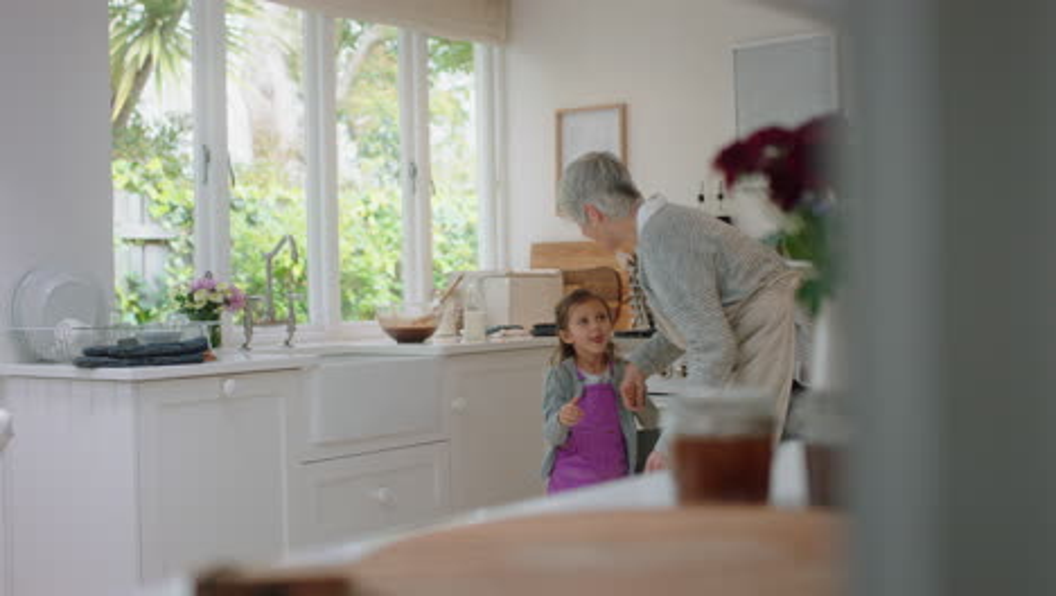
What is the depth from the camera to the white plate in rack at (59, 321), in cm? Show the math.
Opposite edges: (9, 315), (108, 315)
Real size parallel to the image plane ≈ 26.8 cm
Apparent size = 108 − 9 = 99 px
Focal length ≈ 1210 px
Depth = focal length × real size / apparent size = 1210 × 26.8 / 99 = 327.6 cm
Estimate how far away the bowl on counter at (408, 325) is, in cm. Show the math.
Opposite edges: (377, 321), (440, 316)
Real size parallel to the image plane ≈ 22.3 cm
Apparent size = √((440 − 377)² + (321 − 316)²) = 63 px
Depth = focal length × real size / apparent size = 1210 × 22.3 / 63 = 428.3 cm
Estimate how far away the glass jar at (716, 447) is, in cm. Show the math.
Opposite edges: (722, 389), (722, 504)
Real size parallel to the image plane ≈ 7.3 cm
Apparent size = 504 − 389 = 115 px
Depth = focal length × real size / apparent size = 1210 × 7.3 / 115 = 76.8 cm
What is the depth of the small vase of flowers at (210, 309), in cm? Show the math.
Opposite edges: (192, 280), (239, 310)
Real size parallel to the image plane ≈ 16.6 cm
Apparent size = √((239 − 192)² + (310 − 280)²) = 56 px
Depth = focal length × real size / apparent size = 1210 × 16.6 / 56 = 358.7 cm
